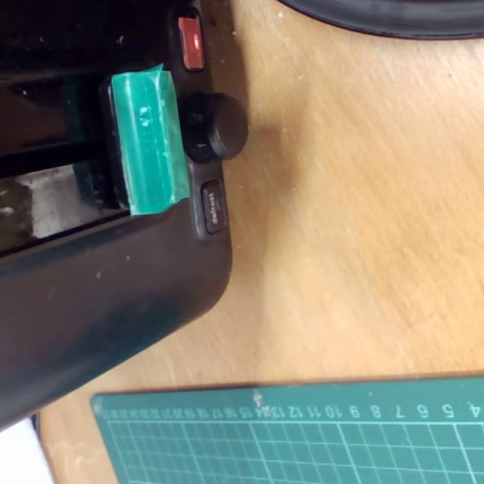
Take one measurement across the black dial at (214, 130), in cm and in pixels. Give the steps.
Physical size ~ 3.1 cm
Opposite edges: (212, 94), (217, 159)
Size in the image = sqrt((217 - 212)**2 + (159 - 94)**2) = 65 px
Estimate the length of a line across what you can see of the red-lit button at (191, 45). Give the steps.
Physical size ~ 2.5 cm
Opposite edges: (188, 17), (195, 70)
Size in the image = sqrt((195 - 188)**2 + (70 - 17)**2) = 53 px
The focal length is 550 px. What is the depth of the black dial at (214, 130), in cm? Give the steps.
Depth = focal length * physical size / size in the image = 550 * 3.1 / 65 = 26.2 cm
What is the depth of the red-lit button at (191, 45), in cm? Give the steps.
Depth = focal length * physical size / size in the image = 550 * 2.5 / 53 = 25.9 cm
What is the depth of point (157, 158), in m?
0.23
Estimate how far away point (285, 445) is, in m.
0.35
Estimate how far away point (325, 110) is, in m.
0.28
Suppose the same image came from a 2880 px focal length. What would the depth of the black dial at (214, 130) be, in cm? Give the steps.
Depth = focal length * physical size / size in the image = 2880 * 3.1 / 65 = 137.4 cm
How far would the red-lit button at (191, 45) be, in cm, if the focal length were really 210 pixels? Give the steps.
Depth = focal length * physical size / size in the image = 210 * 2.5 / 53 = 9.9 cm
